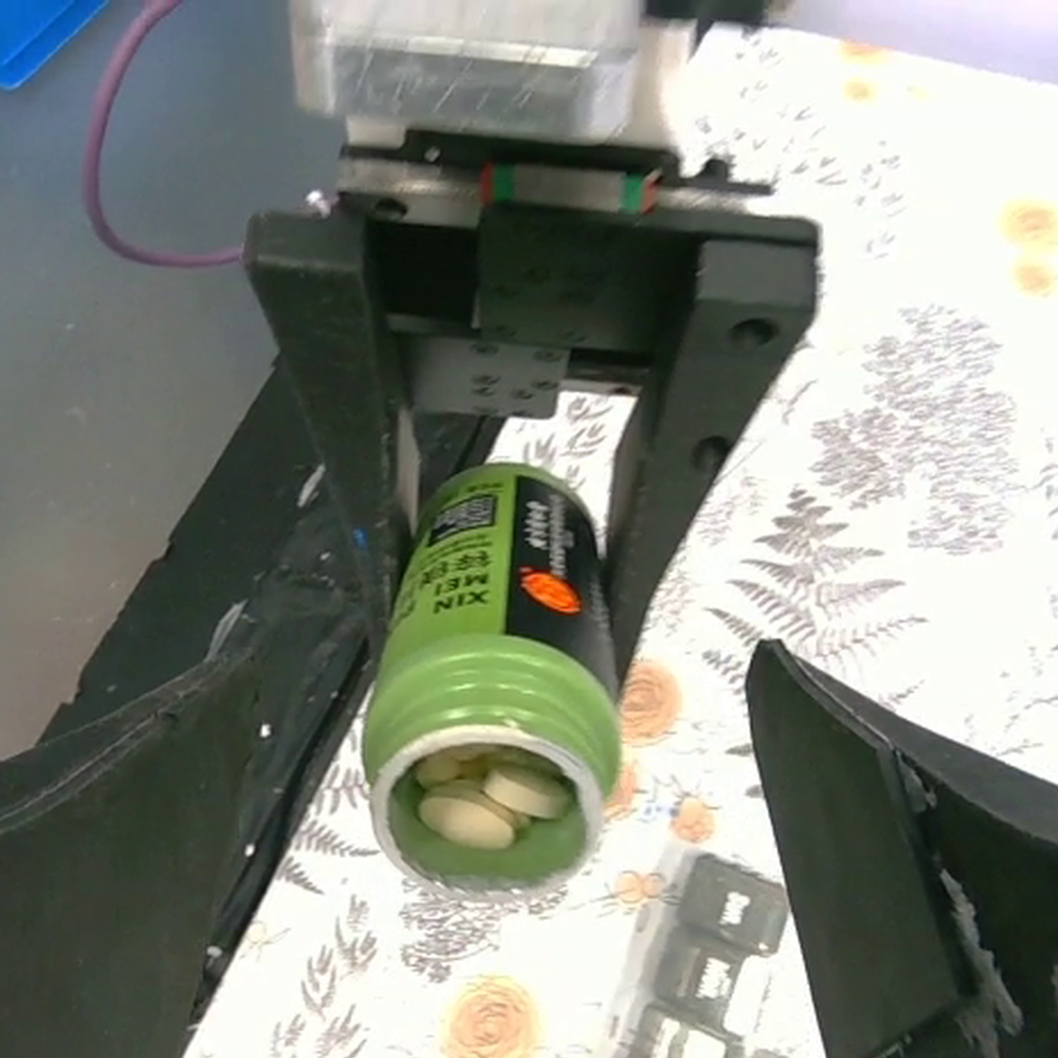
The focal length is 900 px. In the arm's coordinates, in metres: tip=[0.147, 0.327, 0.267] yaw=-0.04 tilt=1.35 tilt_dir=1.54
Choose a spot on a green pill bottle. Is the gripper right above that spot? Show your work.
Green pill bottle: pixel (495, 682)
Where the gripper would land: (507, 681)
Gap right in the picture: about -0.002 m
Gap up in the picture: about 0.000 m
Picture right, in the arm's axes = (cos(yaw), sin(yaw)) = (cos(-0.04), sin(-0.04)) = (0.999, -0.040)
Picture up, in the arm's axes = (-sin(yaw), cos(yaw)) = (0.040, 0.999)
Move = gap right * picture right + gap up * picture up = -0.002 * (0.999, -0.040) + 0.000 * (0.040, 0.999) = (-0.002, 0.000) m
Target = tip + move = (0.147, 0.327) + (-0.002, 0.000) = (0.145, 0.327) m
Distance to move = sqrt((-0.002)^2 + 0.000^2) = 0.002 m
Lined up (within 0.02 m)? 0.002 < 0.02, so yes
